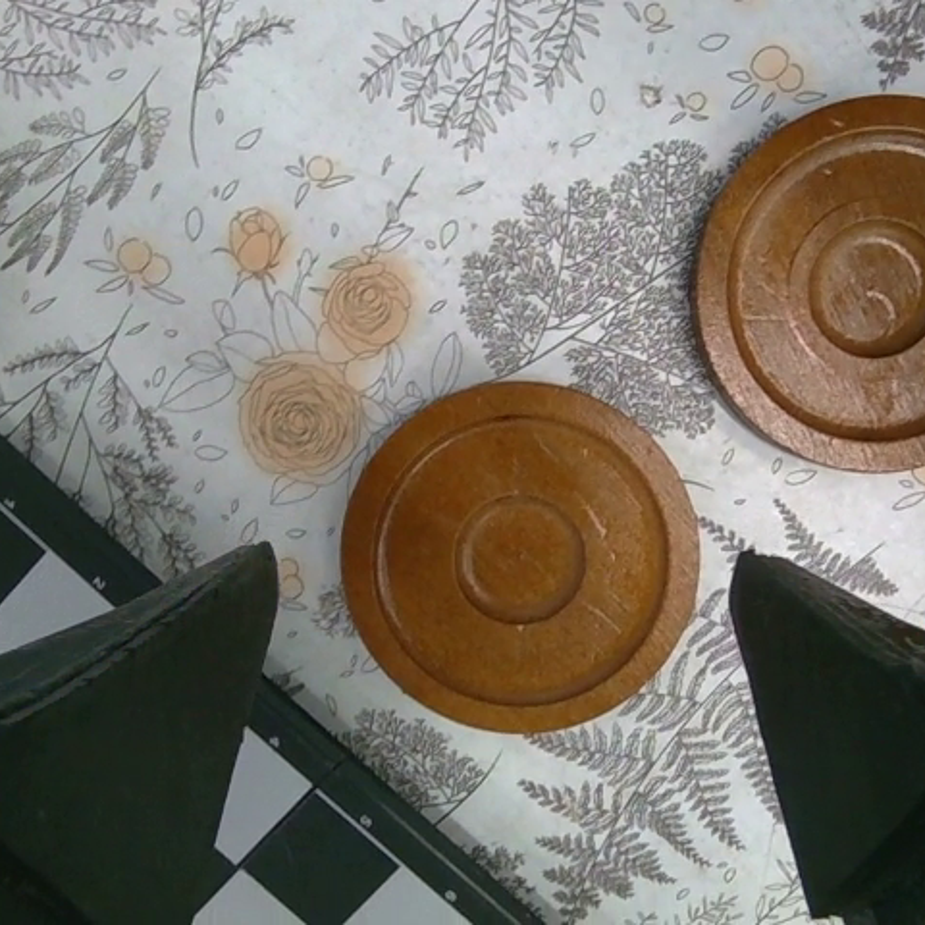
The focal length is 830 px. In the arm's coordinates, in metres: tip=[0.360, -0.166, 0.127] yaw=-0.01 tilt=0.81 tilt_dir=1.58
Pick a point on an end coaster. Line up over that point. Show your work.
End coaster: at (519, 538)
Spot straight below the gripper: (514, 512)
Gap right in the image: about 0.001 m
Gap up in the image: about -0.008 m
Image right, in the arm's axes = (cos(yaw), sin(yaw)) = (cos(-0.01), sin(-0.01)) = (1.000, -0.010)
Image up, in the arm's axes = (-sin(yaw), cos(yaw)) = (0.010, 1.000)
Move = gap right * image right + gap up * image up = 0.001 * (1.000, -0.010) + (-0.008) * (0.010, 1.000) = (0.001, -0.008) m
Target = tip + move = (0.360, -0.166) + (0.001, -0.008) = (0.361, -0.174) m
Length of the move = sqrt(0.001^2 + (-0.008)^2) = 0.008 m
Lined up to begin with (within 0.02 m)? 0.008 < 0.02, so yes
